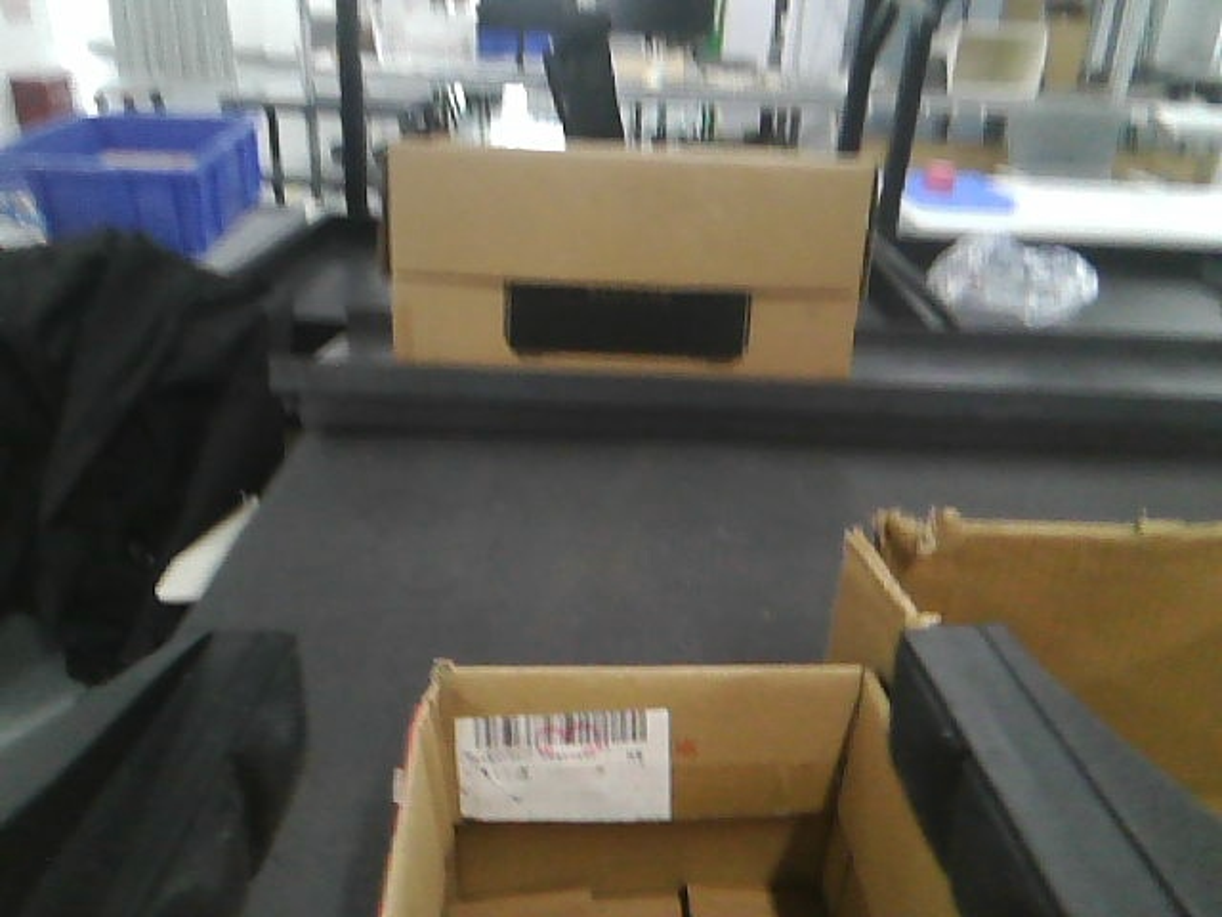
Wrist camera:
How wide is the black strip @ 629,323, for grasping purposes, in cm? 6.2 cm
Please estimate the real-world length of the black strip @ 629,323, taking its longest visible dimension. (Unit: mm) 238 mm
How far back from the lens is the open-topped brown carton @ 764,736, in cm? 44.3 cm
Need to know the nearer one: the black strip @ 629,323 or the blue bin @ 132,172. the black strip
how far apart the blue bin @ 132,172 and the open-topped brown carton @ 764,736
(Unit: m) 1.282 m
